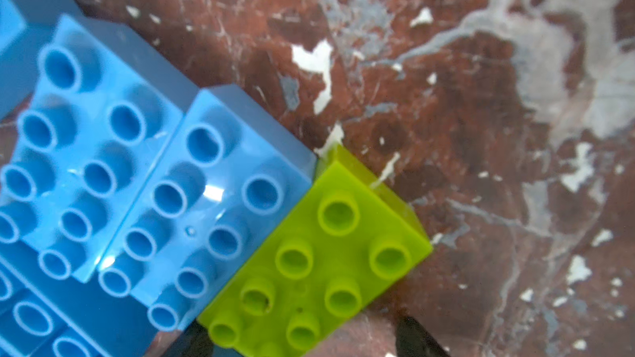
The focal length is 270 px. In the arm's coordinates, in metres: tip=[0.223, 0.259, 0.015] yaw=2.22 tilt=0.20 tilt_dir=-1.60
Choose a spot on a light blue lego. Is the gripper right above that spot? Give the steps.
Light blue lego: at (213, 199)
Spot straight below the gripper: (297, 328)
Gap right in the image ≈ -0.019 m
Gap up in the image ≈ 0.052 m
Image right, in the arm's axes = (cos(yaw), sin(yaw)) = (cos(2.22), sin(2.22)) = (-0.605, 0.797)
Image up, in the arm's axes = (-sin(yaw), cos(yaw)) = (-0.797, -0.605)
Move = gap right · image right + gap up · image up = -0.019 · (-0.605, 0.797) + 0.052 · (-0.797, -0.605) = (-0.030, -0.047) m
Target = tip + move = (0.223, 0.259) + (-0.030, -0.047) = (0.193, 0.212) m
Length of the move = √((-0.030)² + (-0.047)²) = 0.056 m
Lined up (within 0.02 m)? 0.056 ≥ 0.02, so no
